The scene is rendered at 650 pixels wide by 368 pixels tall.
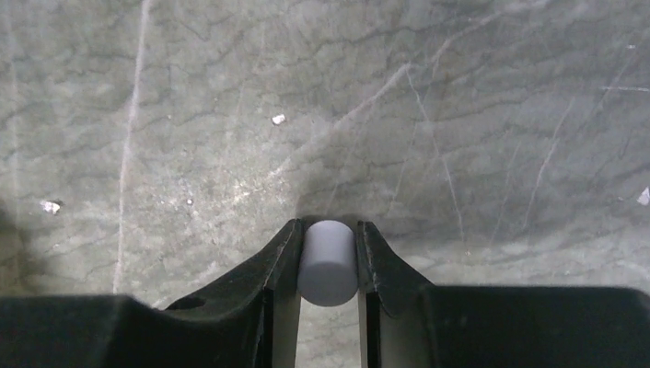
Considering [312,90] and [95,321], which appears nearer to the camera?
[95,321]

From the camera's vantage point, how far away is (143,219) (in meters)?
0.159

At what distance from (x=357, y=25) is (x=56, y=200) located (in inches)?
5.14

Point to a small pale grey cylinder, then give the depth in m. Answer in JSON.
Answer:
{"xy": [327, 262], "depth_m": 0.123}

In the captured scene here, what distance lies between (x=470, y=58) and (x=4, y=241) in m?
0.192

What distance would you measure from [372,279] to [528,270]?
9.6 centimetres

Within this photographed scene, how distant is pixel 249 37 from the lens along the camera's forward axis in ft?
0.421

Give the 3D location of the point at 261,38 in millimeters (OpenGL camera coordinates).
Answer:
(-20, 46, -128)

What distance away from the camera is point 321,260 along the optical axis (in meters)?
0.123

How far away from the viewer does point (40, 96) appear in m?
0.142

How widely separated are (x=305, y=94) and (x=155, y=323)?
10.3cm

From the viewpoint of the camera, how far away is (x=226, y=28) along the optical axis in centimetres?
12.8

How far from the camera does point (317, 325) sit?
0.173m

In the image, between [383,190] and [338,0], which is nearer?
[338,0]

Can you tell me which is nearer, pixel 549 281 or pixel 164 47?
pixel 164 47

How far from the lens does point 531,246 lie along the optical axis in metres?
0.149

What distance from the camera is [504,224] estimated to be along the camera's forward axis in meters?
0.147

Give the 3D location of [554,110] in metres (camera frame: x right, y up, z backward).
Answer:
(0.077, 0.025, -0.129)
